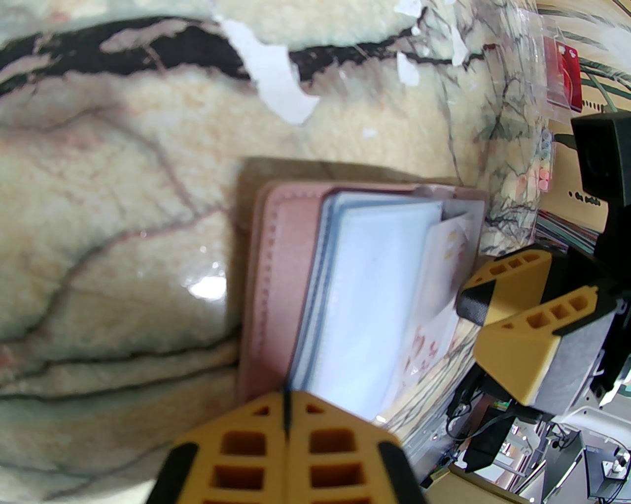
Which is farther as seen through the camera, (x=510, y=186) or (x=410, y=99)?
(x=510, y=186)

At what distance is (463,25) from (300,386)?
0.174 metres

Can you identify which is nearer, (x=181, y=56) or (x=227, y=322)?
(x=181, y=56)

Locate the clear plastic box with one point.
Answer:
[568,78]

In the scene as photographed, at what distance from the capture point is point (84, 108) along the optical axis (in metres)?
0.043

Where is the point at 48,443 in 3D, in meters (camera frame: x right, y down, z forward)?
(-0.057, 0.048, 0.049)

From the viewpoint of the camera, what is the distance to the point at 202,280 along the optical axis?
6.8cm

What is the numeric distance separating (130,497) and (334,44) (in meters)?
0.145

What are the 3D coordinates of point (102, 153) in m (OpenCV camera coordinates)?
(-0.031, -0.015, 0.048)

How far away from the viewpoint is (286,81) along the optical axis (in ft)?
0.222

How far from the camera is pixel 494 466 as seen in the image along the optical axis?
320.2cm

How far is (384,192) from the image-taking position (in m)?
0.092

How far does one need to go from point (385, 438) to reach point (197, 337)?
0.049 metres

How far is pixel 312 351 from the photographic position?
8.6 cm

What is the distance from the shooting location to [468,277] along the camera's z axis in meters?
0.165

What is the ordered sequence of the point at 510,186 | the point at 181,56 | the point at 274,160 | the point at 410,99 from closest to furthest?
the point at 181,56
the point at 274,160
the point at 410,99
the point at 510,186

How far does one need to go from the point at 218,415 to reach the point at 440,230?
0.102m

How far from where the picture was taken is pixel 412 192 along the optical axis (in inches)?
4.09
